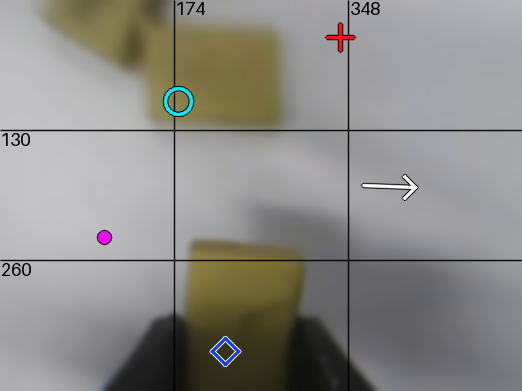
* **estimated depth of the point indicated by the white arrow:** 16.8 cm
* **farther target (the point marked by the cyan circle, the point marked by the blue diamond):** the point marked by the cyan circle
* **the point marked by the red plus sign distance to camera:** 16.5 cm
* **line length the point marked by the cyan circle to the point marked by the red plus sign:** 4.7 cm
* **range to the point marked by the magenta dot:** 16.7 cm
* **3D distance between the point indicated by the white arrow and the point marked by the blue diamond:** 8.0 cm
